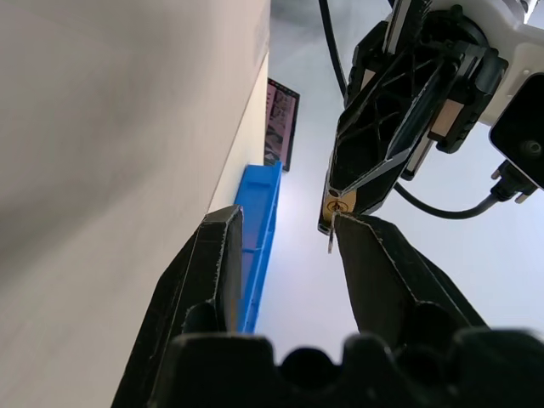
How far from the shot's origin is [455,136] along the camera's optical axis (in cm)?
14.7

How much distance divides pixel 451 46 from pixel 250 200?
397mm

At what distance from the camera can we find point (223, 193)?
436 millimetres

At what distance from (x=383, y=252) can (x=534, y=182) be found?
0.126m

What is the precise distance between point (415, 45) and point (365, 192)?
0.059m

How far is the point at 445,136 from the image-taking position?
150mm

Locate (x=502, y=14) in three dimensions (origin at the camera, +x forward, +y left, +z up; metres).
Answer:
(0.138, -0.098, 0.079)

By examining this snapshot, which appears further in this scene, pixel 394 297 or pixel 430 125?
pixel 430 125

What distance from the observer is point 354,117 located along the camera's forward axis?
116 mm

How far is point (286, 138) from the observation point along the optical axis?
83.2cm

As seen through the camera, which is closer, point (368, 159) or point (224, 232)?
point (224, 232)

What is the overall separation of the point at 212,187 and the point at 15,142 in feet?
0.885

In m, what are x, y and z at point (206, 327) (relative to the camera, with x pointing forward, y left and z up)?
(0.063, 0.012, -0.024)

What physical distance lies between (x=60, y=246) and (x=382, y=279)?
0.123 meters

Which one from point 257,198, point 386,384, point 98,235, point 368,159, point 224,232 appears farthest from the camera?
point 257,198

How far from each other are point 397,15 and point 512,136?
0.252ft

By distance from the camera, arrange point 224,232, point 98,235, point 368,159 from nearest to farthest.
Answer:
point 224,232 < point 368,159 < point 98,235

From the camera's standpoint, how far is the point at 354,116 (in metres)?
0.118

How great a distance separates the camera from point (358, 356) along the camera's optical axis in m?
0.057

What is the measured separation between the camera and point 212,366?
2.05 inches

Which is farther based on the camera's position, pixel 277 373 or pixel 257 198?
pixel 257 198

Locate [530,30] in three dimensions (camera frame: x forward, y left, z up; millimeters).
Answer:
(134, -106, 70)

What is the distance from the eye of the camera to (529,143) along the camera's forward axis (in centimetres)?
14.4
